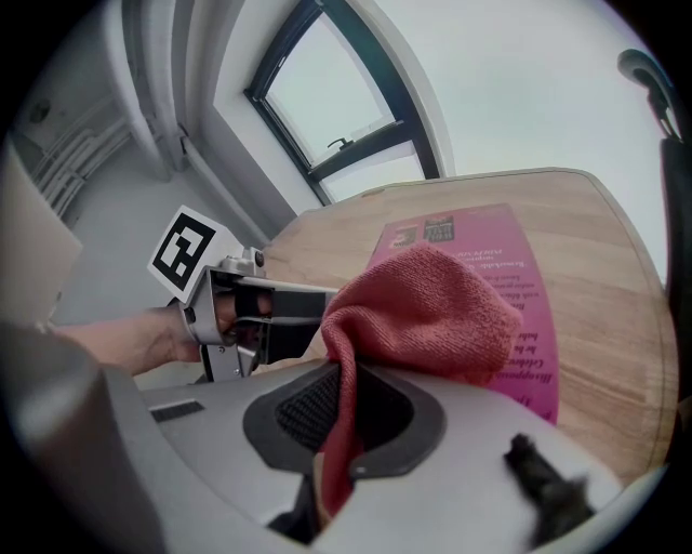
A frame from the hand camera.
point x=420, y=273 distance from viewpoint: 9.3cm
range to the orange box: no orange box visible
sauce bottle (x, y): no sauce bottle in this image
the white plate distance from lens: white plate not found
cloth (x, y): x=423, y=315
